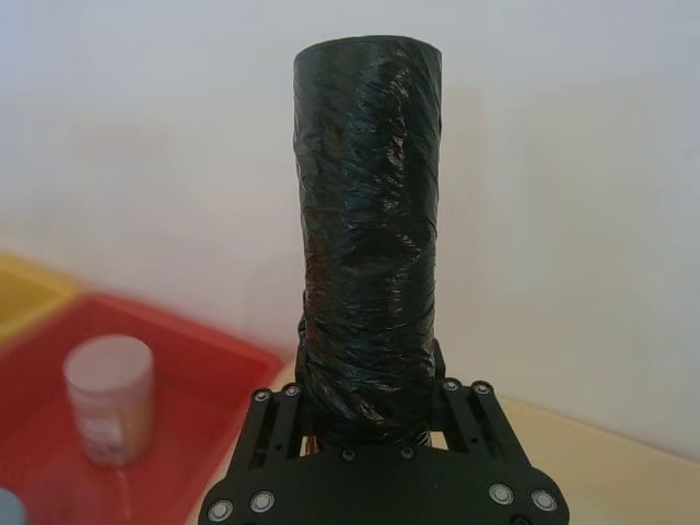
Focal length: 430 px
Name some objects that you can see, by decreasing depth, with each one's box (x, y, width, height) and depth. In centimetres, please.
1. yellow plastic tray: [0, 252, 78, 91], 34.6 cm
2. red plastic tray: [0, 294, 281, 231], 34.0 cm
3. white plastic jar: [63, 335, 91, 131], 26.2 cm

